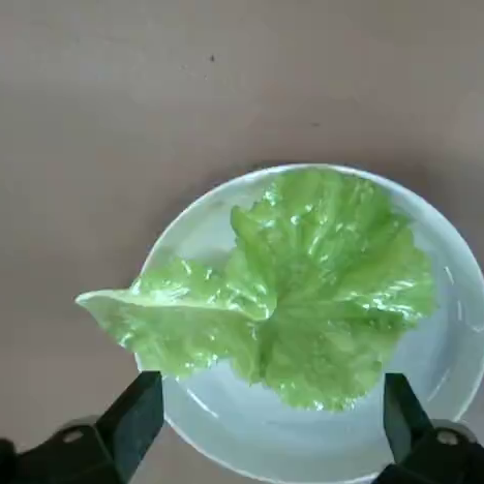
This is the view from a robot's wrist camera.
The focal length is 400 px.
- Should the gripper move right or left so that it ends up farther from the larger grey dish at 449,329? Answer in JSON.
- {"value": "left"}
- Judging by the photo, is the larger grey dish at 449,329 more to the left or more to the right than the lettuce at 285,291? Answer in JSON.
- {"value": "right"}
